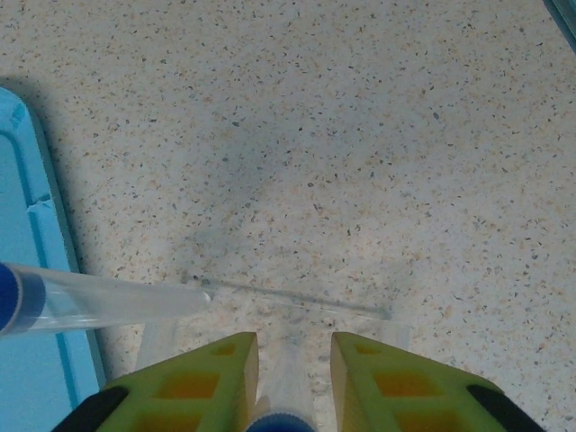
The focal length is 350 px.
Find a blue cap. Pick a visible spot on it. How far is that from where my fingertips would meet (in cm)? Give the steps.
Where the fingertips would meet: at (294, 350), depth ≈ 9.3 cm
Blue cap: at (22, 290), depth ≈ 6.9 cm
Forward = object depth - fingertip depth = 6.9 - 9.3 = -2.4 cm
Right of the fingertips ≈ -5.4 cm
Down from the fingertips ≈ -2.1 cm
Straight-line distance = sqrt(forward^2 + right^2 + down^2) = sqrt((-2.4)^2 + (-5.4)^2 + (-2.1)^2) = 6.3 cm
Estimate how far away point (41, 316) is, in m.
0.075
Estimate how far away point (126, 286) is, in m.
0.120
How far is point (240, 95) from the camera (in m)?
0.244
